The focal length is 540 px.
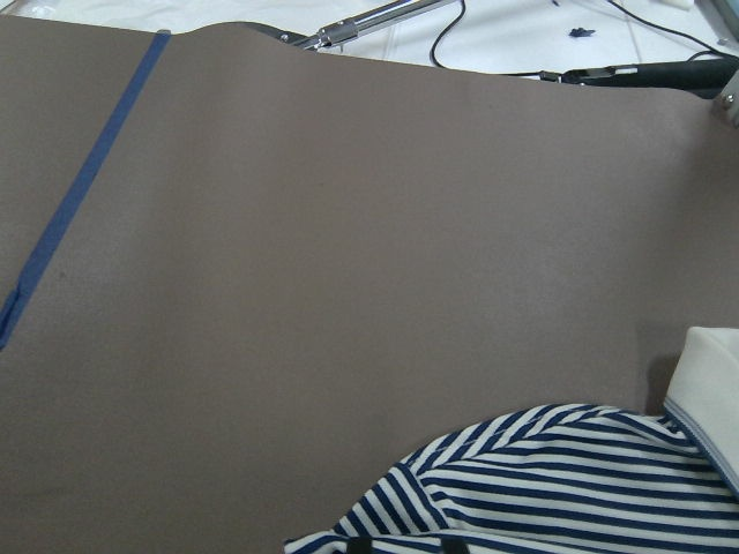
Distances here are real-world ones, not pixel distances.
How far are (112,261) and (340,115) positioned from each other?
15.3cm

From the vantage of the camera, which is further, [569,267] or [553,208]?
[553,208]

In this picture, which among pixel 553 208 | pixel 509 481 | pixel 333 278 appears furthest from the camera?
pixel 553 208

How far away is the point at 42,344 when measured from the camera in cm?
22.7

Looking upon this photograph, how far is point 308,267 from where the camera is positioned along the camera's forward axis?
260mm

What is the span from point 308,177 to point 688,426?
0.701 feet

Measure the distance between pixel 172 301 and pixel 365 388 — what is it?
0.315 ft

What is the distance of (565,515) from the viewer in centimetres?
19.8

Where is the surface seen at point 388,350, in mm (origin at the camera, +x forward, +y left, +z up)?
(238, -8, -31)

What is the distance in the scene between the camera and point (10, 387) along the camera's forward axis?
0.708 ft

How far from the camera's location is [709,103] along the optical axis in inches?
13.94

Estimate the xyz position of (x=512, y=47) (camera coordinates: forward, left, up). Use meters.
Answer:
(0.566, -0.150, 0.245)

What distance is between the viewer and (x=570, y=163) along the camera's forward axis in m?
0.315

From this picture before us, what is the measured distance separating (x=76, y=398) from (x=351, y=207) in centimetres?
15.4

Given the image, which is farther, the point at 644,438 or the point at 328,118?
the point at 328,118

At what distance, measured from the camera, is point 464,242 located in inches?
10.87

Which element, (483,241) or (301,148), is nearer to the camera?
(483,241)

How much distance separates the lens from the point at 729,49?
1.948ft

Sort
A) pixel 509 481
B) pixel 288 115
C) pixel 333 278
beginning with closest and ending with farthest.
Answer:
pixel 509 481 < pixel 333 278 < pixel 288 115

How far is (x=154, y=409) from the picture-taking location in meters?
0.216

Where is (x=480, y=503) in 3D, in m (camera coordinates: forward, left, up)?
(0.199, -0.041, -0.083)

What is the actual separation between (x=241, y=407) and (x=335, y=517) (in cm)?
5.7

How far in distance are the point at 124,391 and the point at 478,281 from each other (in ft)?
0.545
